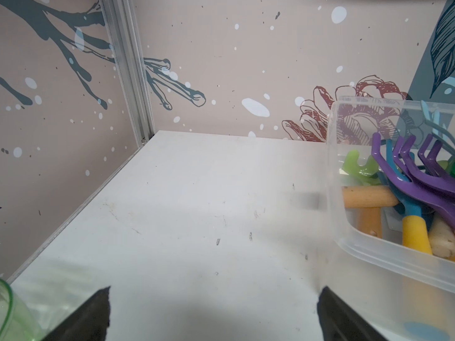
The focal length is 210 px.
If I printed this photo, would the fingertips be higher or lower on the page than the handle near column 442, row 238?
lower
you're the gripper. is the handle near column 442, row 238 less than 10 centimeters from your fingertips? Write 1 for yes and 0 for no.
0
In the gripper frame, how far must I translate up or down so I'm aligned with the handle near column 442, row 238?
down: 4.6 centimeters
